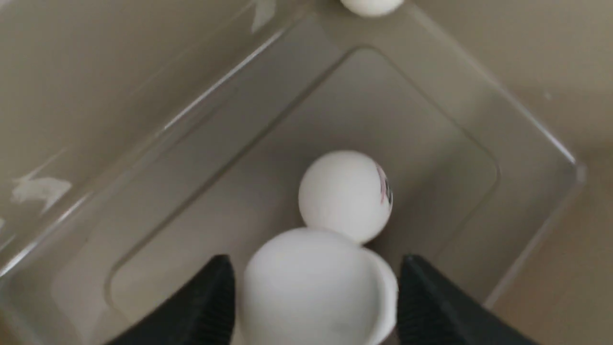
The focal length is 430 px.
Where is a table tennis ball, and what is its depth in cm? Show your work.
Position in the image: (346, 199)
Endpoints: (302, 179), (391, 208)
Size in pixels = sqrt((391 - 302)^2 + (208 - 179)^2) = 94 px
Actual size: about 3.7 cm
Depth = focal length * actual size / size in pixels = 430 * 3.7 / 94 = 16.9 cm
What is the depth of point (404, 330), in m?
0.111
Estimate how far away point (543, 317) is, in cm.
17.3
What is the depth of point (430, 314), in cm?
9.3
